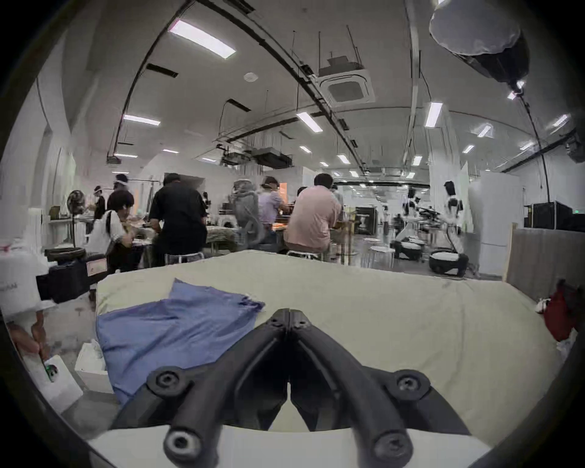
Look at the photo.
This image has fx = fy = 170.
1. Give me the range from the camera to pixel (237, 240). I need it in meters. Digits only.
1.88
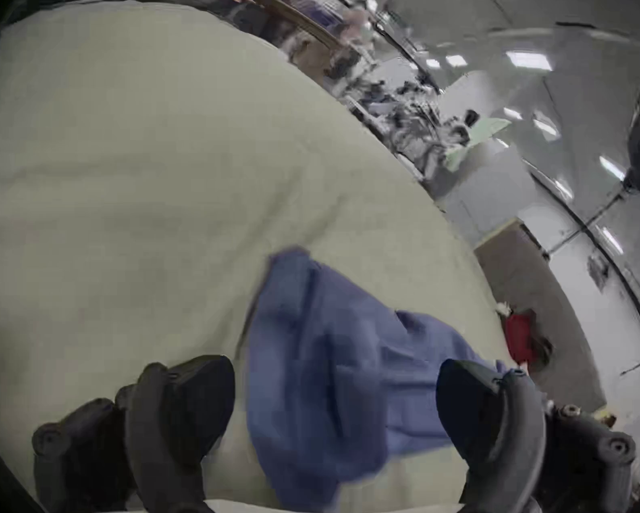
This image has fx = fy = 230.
2. Give me the range from the camera to pixel (145, 151). I need it in meters. Digits only.
0.11
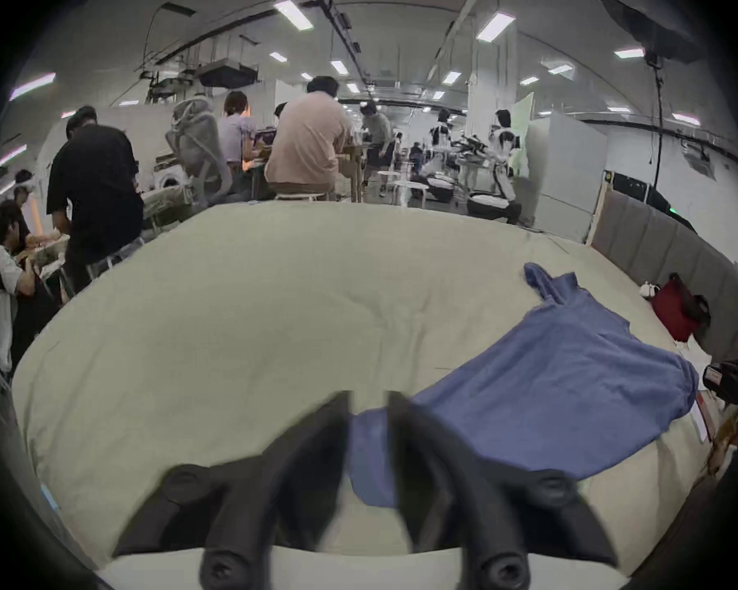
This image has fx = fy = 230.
3. Give me the range from the camera to pixel (194, 440). I need it in meters. Digits only.
0.15
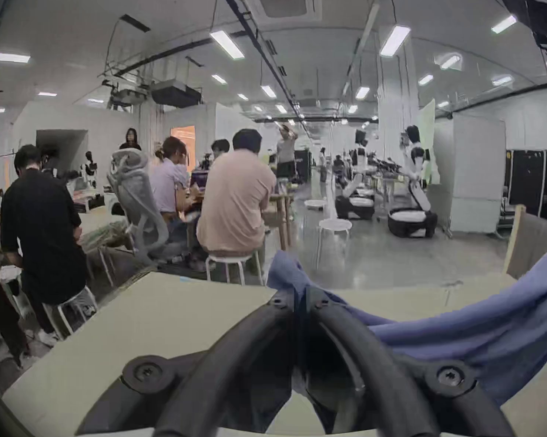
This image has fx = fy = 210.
4. Give me the range from the camera to pixel (457, 169). I need it in meters. Digits only.
2.08
